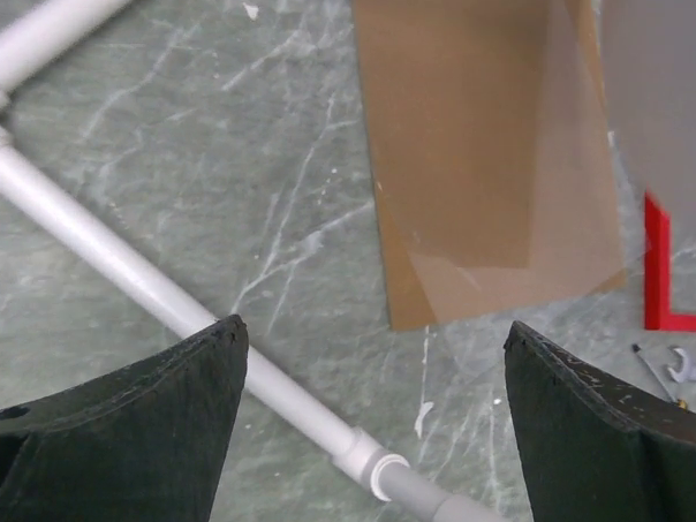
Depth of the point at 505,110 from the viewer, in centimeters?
48 centimeters from the camera.
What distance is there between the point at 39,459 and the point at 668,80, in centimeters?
They're about 33 centimeters apart.
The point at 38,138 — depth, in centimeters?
Looks like 34 centimeters.
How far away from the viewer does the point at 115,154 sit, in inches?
I'd estimate 14 inches.
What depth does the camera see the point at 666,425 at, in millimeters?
Looks like 68 millimeters.
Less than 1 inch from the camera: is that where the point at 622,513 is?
No.
